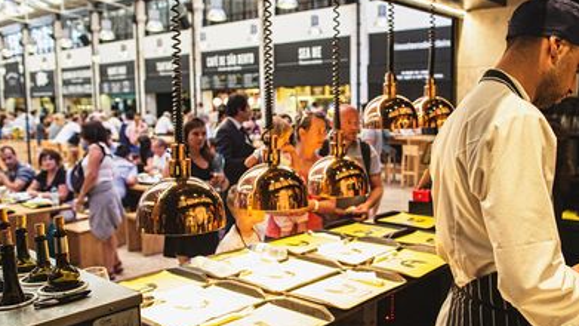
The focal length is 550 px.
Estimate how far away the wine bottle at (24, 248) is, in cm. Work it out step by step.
Opposite edges: (21, 215), (26, 273)
True size ≈ 20.2 cm
Size in pixels = √((26 - 21)² + (273 - 215)²) = 58 px
Distance from the camera = focal length · true size / size in pixels = 550 · 20.2 / 58 = 191.6 cm
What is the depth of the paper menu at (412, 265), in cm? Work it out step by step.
Opposite edges: (370, 266), (444, 261)
True size ≈ 38.6 cm
Size in pixels = √((444 - 370)² + (266 - 261)²) = 74 px
Distance from the camera = focal length · true size / size in pixels = 550 · 38.6 / 74 = 286.9 cm
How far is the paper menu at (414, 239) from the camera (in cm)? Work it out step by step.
Opposite edges: (394, 240), (435, 241)
True size ≈ 25.6 cm
Size in pixels = √((435 - 394)² + (241 - 240)²) = 41 px
Distance from the camera = focal length · true size / size in pixels = 550 · 25.6 / 41 = 343.4 cm
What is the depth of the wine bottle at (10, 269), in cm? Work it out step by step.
Opposite edges: (10, 229), (11, 308)
True size ≈ 22.6 cm
Size in pixels = √((11 - 10)² + (308 - 229)²) = 79 px
Distance from the camera = focal length · true size / size in pixels = 550 · 22.6 / 79 = 157.3 cm
